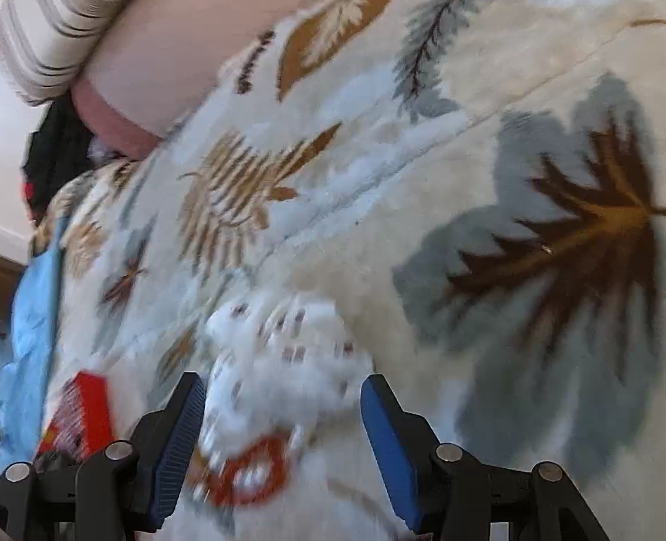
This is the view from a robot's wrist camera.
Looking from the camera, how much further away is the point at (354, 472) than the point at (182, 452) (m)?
0.045 m.
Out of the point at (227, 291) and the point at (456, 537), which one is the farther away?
The point at (227, 291).
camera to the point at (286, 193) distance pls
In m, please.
0.209 m.
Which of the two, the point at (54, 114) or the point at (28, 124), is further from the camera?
The point at (28, 124).
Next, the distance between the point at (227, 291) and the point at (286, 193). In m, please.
0.070 m.
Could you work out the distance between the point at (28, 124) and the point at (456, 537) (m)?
1.068 m.
